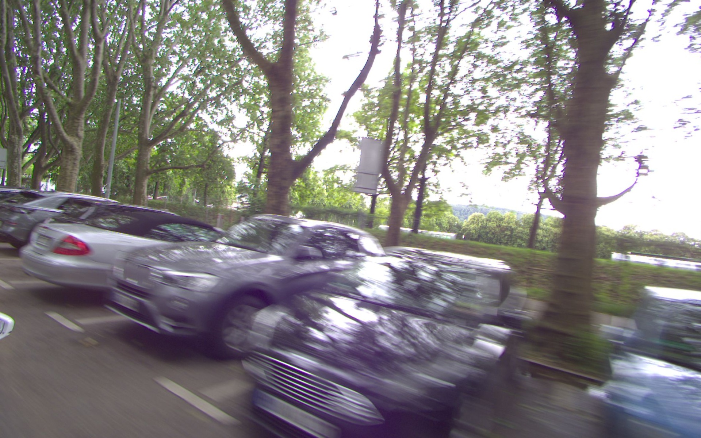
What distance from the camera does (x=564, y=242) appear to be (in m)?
5.99

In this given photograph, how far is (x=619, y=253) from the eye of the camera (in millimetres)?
12255

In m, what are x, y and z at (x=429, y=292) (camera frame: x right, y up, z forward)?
(1.04, -0.82, 4.83)

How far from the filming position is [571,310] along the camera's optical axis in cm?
574

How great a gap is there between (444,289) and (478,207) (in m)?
21.0

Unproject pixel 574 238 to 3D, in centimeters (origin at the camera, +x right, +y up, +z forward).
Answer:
(361, -16, 585)

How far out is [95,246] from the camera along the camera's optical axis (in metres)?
4.96

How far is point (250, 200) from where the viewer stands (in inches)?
848

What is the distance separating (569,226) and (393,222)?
9679 millimetres

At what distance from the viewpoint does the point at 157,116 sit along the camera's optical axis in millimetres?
34786

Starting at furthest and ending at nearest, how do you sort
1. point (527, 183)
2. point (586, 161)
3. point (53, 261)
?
point (527, 183), point (586, 161), point (53, 261)

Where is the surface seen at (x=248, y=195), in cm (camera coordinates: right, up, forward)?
(-619, 194, 2162)

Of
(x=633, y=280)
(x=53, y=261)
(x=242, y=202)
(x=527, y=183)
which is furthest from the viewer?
(x=527, y=183)

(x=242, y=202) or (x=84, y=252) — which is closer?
(x=84, y=252)

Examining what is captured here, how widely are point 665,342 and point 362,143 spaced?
6312 mm

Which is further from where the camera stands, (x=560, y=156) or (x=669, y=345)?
(x=560, y=156)

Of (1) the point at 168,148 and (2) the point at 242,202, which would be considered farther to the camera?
(1) the point at 168,148

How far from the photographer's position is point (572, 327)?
5.71 metres

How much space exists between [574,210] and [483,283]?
3.67 metres

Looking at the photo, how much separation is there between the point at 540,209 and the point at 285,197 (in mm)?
19462

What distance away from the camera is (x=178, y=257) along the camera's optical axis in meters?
3.81

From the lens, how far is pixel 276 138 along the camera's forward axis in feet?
30.6

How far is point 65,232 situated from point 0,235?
4901 mm
